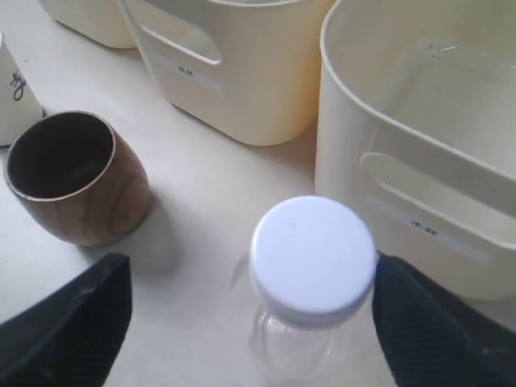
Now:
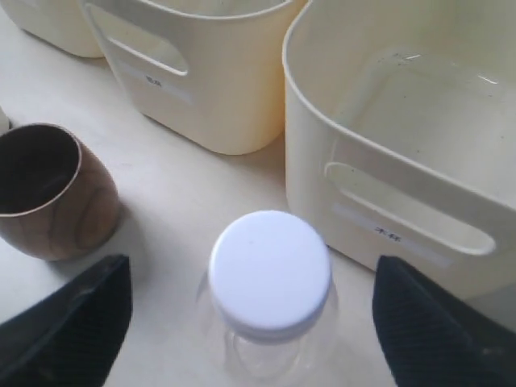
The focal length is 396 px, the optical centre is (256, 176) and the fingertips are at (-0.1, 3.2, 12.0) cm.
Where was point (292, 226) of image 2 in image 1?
[333, 213]
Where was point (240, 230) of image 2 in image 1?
[282, 215]
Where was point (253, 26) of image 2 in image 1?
[289, 13]
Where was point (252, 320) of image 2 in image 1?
[295, 303]
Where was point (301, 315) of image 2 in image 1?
[345, 301]
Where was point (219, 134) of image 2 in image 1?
[249, 125]
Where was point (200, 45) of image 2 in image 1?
[234, 33]
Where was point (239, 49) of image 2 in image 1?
[274, 37]
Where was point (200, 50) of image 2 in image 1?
[234, 38]
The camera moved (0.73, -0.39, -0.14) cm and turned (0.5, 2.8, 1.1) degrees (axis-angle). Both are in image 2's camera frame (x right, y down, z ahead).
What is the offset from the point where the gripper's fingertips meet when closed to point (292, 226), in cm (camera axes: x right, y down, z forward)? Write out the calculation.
In image 1: (333, 213)
Lens distortion: small
With the camera's turn undone = (333, 213) rotated by (-0.5, -2.8, -1.1) degrees = (314, 215)
Parallax in x = 314 - 292 = 22 px
Pixels from centre = 314 - 256 = 58 px
Depth = (focal length * move right - pixels from centre * move ahead) / parallax = (396 * 0.73 - 58 * (-0.14)) / 22 = (289.08 - (-8.12)) / 22 = 297.2 / 22 = 13.5 cm
Right of the camera = (x - centre x) * depth / focal length = (292 - 256) * 13.5 / 396 = 1.2 cm
Down from the camera = (y - centre y) * depth / focal length = (226 - 176) * 13.5 / 396 = 1.7 cm
From the fingertips = (right, down, depth) - fingertips = (1.2, 1.7, 13.5) - (-0.1, 3.2, 12.0) = (1.3, -1.5, 1.5) cm
Between the fingers? no
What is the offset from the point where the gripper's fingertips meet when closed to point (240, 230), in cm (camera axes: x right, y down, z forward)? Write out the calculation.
In image 1: (282, 215)
Lens distortion: small
With the camera's turn undone = (282, 215) rotated by (-0.5, -2.8, -1.1) degrees = (263, 218)
Parallax in x = 263 - 240 = 23 px
Pixels from centre = 263 - 256 = 7 px
Depth = (focal length * move right - pixels from centre * move ahead) / parallax = (396 * 0.73 - 7 * (-0.14)) / 23 = (289.08 - (-0.98)) / 23 = 290.06 / 23 = 12.6 cm
Right of the camera = (x - centre x) * depth / focal length = (240 - 256) * 12.6 / 396 = -0.5 cm
Down from the camera = (y - centre y) * depth / focal length = (230 - 176) * 12.6 / 396 = 1.7 cm
From the fingertips = (right, down, depth) - fingertips = (-0.5, 1.7, 12.6) - (-0.1, 3.2, 12.0) = (-0.4, -1.5, 0.6) cm
Between the fingers? maybe
